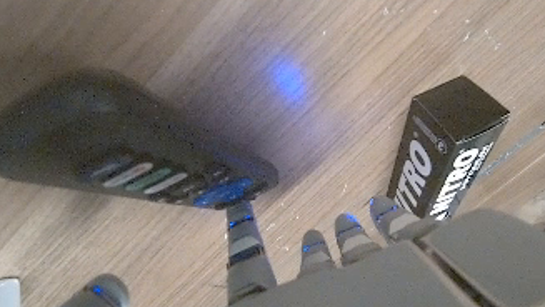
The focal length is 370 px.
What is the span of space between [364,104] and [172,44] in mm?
120

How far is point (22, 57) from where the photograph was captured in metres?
0.132

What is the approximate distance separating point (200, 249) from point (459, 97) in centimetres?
19.5

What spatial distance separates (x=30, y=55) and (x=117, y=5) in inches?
1.28

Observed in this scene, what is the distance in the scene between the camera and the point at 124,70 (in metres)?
0.149

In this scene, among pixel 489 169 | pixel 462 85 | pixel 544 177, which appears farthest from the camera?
pixel 544 177

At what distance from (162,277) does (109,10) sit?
0.182 m

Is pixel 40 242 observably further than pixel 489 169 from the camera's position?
No

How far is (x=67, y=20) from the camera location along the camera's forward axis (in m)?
0.130

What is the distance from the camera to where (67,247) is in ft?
0.665

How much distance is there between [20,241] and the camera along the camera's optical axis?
18.6 cm

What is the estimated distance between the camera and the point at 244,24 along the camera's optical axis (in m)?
0.156

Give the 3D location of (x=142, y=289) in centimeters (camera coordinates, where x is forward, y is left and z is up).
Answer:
(26.1, 8.9, -8.7)

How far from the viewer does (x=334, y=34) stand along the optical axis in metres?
0.178

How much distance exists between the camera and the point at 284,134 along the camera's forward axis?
0.698 feet

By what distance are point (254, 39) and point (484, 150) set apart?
169 mm

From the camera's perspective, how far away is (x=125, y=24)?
0.138 meters

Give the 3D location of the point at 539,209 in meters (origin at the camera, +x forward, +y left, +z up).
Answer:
(0.568, -0.431, -0.083)

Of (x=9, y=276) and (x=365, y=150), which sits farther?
(x=365, y=150)

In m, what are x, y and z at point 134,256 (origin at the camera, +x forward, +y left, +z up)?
(0.232, 0.084, -0.058)

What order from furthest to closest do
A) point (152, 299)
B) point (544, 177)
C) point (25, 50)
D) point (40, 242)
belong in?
point (544, 177), point (152, 299), point (40, 242), point (25, 50)

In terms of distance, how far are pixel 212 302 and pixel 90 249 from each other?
14.3cm
